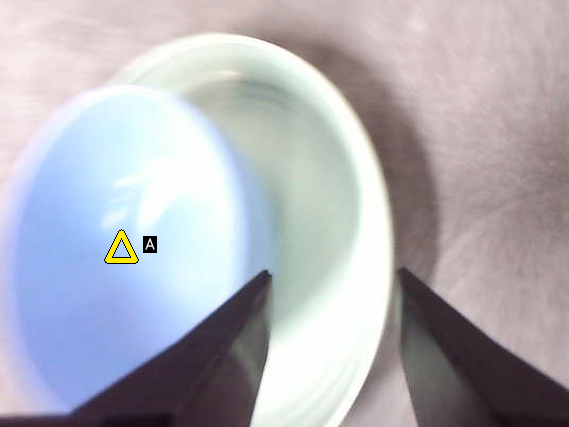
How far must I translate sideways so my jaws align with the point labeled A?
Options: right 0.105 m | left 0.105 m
left 0.105 m
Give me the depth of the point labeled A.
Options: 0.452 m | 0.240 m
0.240 m
